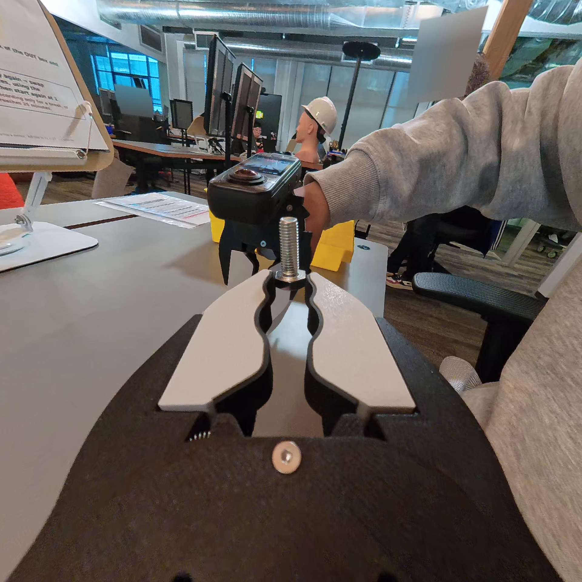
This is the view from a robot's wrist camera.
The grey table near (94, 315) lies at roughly 27.4 cm from the camera.
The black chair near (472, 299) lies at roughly 37.6 cm from the camera.
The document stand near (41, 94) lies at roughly 31.7 cm from the camera.
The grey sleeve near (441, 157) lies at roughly 27.9 cm from the camera.
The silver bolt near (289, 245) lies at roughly 12.6 cm from the camera.
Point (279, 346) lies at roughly 27.7 cm from the camera.
